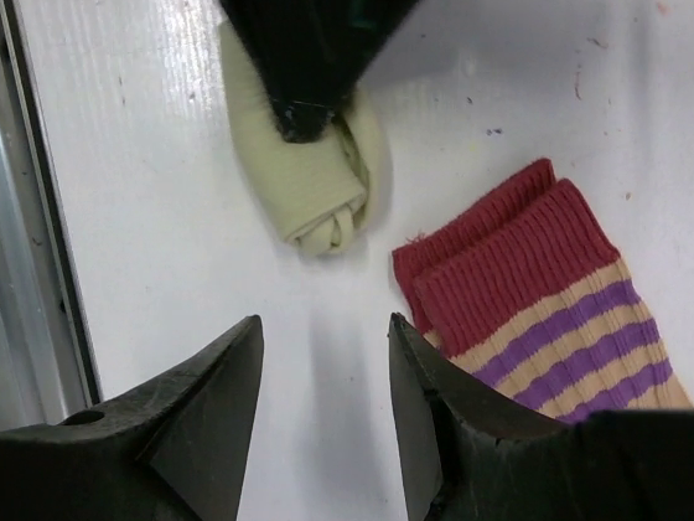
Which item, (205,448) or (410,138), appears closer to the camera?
(205,448)

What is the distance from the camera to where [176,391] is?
0.290 ft

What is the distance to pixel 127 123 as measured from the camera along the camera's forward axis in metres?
0.194

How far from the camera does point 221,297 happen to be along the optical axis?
20.7 cm

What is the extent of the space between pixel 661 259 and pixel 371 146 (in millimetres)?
137

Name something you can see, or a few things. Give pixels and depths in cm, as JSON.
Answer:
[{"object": "olive sock", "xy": [305, 178], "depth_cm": 17.3}]

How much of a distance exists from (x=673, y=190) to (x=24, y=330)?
0.282 meters

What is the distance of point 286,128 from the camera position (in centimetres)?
16.7

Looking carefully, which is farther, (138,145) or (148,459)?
(138,145)

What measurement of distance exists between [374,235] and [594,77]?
0.108 metres

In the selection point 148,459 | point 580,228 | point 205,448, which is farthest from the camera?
point 580,228

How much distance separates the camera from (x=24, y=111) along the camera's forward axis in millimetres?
193

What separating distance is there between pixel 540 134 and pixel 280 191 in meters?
0.109

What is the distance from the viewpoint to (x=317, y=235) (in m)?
0.178

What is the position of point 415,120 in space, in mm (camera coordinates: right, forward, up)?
(28, 197, 56)

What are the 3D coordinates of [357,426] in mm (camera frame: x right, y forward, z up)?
(5, 218, -75)

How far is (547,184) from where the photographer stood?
7.60 inches

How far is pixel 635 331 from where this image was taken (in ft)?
0.653
